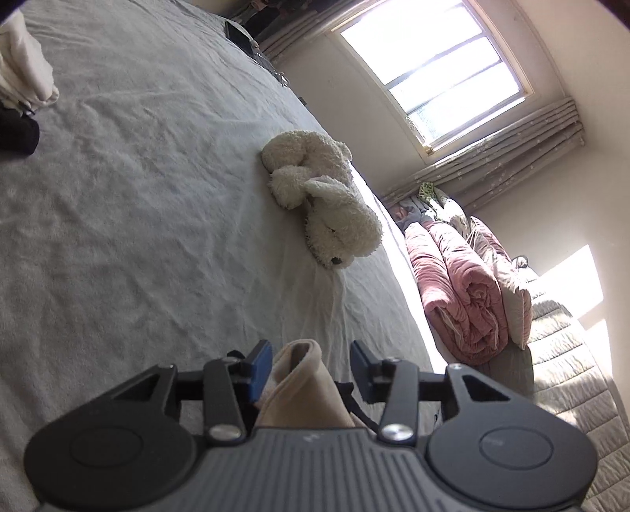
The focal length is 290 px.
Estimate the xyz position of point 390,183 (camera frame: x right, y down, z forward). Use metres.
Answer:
(0.682, -0.799, 2.374)

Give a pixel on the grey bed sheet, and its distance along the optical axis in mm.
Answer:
[138,236], 195 mm

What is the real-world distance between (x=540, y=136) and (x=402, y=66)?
54.23 inches

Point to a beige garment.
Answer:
[303,390]

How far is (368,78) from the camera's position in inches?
77.48

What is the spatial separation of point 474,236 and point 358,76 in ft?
5.302

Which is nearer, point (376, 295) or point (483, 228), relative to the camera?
point (376, 295)

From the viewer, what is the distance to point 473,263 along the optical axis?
3.333ft

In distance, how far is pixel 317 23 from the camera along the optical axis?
1626mm

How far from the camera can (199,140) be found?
33.3 cm

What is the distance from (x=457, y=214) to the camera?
1.773 meters

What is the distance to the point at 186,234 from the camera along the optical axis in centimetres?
24.4

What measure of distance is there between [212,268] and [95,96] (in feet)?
0.761

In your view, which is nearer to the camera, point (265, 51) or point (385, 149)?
point (265, 51)

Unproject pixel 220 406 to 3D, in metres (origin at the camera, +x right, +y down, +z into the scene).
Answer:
(-0.024, 0.034, 0.070)

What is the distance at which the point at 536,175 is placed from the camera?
6.731 ft

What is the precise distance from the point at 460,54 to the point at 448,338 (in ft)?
8.020

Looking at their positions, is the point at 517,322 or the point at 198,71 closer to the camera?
the point at 198,71

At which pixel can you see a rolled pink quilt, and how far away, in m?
(461, 284), 1.009 m

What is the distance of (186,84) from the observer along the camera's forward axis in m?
0.380

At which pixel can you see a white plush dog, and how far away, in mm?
(327,205), 433 mm
